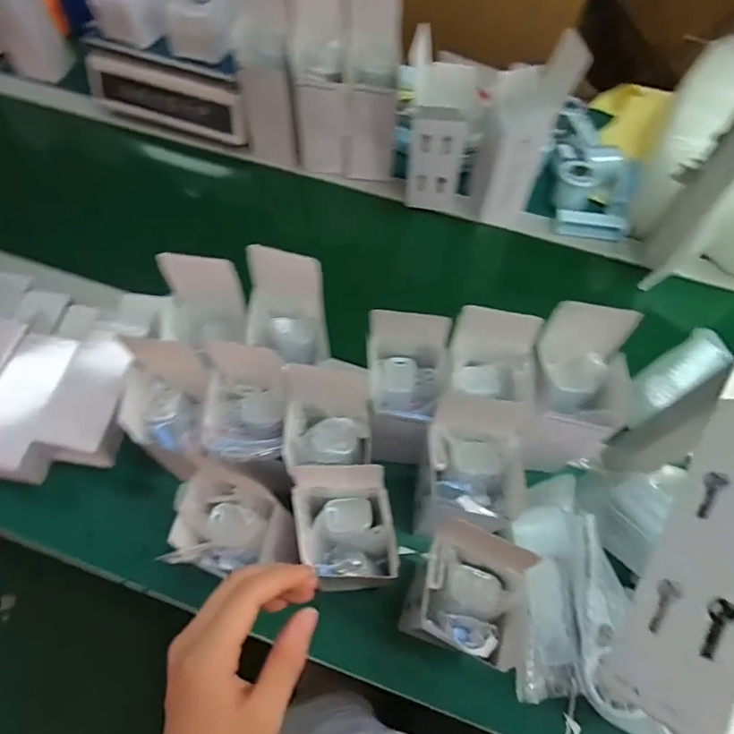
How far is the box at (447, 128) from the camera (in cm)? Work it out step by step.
Edge pixels: (429, 24), (424, 208)
Actual size: about 26.5 cm
Apparent size = sqrt((429 - 424)^2 + (208 - 24)^2) = 184 px
Focal length: about 500 px
Distance from the camera = focal length * actual size / apparent size = 500 * 26.5 / 184 = 72.0 cm
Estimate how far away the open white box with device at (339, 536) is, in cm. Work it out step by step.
Edge pixels: (345, 466), (345, 591)
Actual size: about 10.8 cm
Apparent size = 591 - 466 = 125 px
Distance from the camera = focal length * actual size / apparent size = 500 * 10.8 / 125 = 43.2 cm
